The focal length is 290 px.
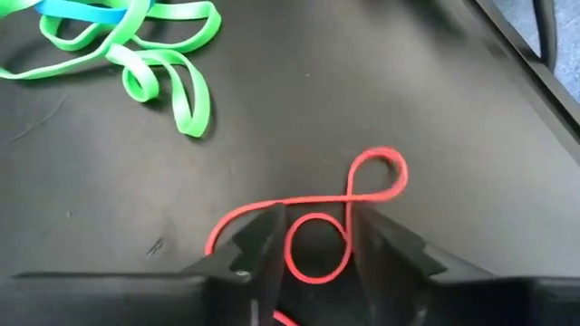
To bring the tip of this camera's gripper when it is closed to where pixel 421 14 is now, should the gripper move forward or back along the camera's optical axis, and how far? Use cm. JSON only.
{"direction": "forward", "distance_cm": 1.8}

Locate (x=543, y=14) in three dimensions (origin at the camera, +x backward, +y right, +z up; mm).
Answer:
(-120, 103, 62)

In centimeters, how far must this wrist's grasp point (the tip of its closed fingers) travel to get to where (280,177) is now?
2.1

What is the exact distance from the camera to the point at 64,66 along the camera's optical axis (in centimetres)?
11.6

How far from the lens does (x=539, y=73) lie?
0.122 meters

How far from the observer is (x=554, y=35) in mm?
121

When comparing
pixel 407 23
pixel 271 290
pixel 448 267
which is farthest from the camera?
pixel 407 23

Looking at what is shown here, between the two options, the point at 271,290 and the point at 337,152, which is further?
the point at 337,152

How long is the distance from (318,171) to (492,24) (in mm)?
103

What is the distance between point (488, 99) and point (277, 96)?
8.7 cm

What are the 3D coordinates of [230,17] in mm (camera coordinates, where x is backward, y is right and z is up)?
(-125, -27, 64)

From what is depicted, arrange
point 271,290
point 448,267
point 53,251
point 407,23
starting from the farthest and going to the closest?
point 407,23 → point 53,251 → point 271,290 → point 448,267

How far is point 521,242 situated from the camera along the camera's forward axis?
107 mm

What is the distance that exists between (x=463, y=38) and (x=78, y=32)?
164mm

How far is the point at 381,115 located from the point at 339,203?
3.9 cm

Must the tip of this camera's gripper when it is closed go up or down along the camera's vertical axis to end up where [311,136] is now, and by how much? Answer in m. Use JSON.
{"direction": "up", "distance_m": 0.031}

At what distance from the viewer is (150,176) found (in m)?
0.109

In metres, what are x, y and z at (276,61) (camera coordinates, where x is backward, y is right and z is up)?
(-0.121, -0.007, 0.043)

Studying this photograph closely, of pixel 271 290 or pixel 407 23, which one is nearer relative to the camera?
pixel 271 290

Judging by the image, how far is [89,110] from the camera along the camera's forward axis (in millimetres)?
115

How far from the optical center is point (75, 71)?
119 mm

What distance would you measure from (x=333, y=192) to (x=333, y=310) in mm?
41

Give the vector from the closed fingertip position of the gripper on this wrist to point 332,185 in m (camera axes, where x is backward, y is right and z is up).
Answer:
(0.000, 0.005, 0.012)

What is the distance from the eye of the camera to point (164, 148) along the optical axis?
112 millimetres

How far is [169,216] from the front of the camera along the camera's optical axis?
106 millimetres

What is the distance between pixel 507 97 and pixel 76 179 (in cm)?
17.3

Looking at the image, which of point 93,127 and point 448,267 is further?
point 93,127
